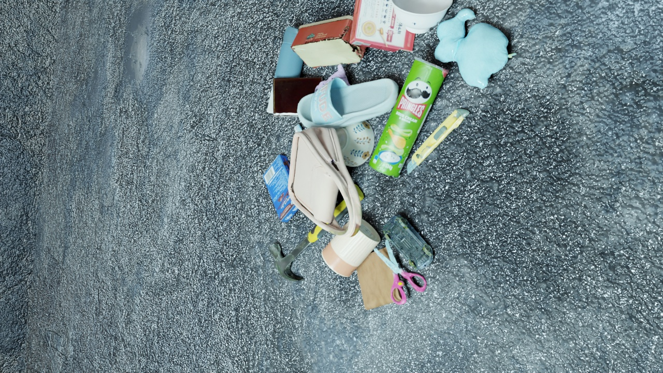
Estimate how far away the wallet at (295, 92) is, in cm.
115.1
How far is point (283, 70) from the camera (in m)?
1.156
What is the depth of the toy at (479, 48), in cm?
87.1
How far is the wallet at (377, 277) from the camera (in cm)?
101.7
